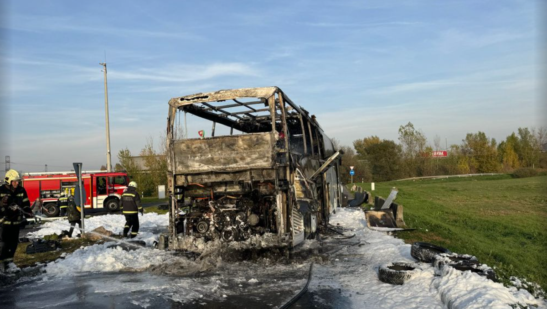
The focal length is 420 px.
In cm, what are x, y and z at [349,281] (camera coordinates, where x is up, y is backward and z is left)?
(-200, -665, -119)

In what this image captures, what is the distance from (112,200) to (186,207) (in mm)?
18625

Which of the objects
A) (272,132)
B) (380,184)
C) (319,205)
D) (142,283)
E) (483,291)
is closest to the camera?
(483,291)

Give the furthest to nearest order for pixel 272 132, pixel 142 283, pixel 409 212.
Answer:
1. pixel 409 212
2. pixel 272 132
3. pixel 142 283

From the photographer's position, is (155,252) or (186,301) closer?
(186,301)

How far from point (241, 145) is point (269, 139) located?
59 centimetres

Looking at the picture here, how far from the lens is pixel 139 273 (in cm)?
757

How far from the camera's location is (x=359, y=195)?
21.6 meters

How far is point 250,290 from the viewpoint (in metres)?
6.21

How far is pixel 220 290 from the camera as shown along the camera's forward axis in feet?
20.4

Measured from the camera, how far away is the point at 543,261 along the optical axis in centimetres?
823

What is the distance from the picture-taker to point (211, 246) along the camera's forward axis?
8.39m

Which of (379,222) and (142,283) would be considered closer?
(142,283)

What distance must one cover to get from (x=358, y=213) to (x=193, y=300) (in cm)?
1129

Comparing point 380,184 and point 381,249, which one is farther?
point 380,184

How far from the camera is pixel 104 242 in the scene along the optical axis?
1116 cm

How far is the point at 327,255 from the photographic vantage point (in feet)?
29.1

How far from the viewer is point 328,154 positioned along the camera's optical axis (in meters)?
13.9

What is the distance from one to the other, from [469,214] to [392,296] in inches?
546

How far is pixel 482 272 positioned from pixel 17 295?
6712 mm

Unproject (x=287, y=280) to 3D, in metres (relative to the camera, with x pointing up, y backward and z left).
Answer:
(-2.02, -6.81, -0.22)

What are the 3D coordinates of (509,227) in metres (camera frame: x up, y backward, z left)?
(-2.36, -13.69, -7.66)

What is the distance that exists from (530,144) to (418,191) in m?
9.41
